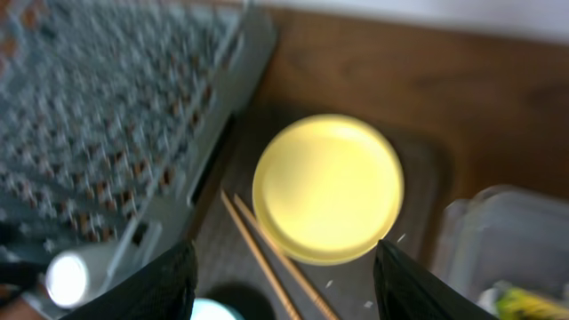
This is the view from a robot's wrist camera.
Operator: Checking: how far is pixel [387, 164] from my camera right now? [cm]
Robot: 35.5 cm, roughly.
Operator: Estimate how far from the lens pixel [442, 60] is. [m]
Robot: Approximately 0.400 m.
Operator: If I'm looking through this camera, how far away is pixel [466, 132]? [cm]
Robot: Estimated at 36.1 cm.
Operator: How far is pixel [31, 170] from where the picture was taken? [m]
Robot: Pixel [31, 170] sits about 0.506 m away.
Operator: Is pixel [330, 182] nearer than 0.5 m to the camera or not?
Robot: yes
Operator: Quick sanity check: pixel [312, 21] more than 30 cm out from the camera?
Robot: yes
